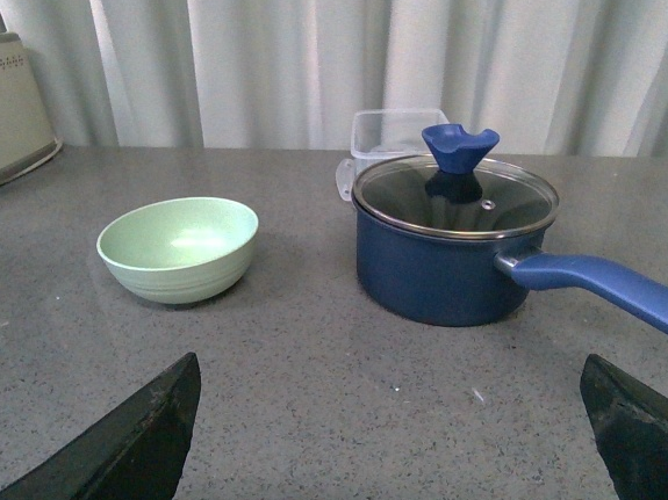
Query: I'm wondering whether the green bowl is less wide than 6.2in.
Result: yes
